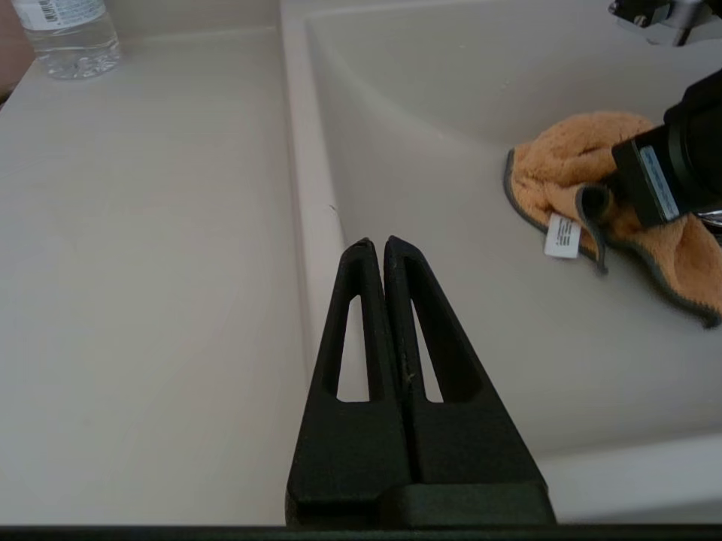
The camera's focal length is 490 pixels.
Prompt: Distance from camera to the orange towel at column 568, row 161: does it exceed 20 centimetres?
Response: Yes

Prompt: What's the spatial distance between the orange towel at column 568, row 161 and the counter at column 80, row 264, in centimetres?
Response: 31.9 centimetres

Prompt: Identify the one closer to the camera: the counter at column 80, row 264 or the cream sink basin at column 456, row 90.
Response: The counter

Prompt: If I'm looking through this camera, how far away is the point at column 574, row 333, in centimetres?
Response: 31.2 centimetres

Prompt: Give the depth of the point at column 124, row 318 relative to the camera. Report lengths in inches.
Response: 10.0 inches

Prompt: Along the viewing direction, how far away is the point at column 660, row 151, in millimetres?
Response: 275 millimetres

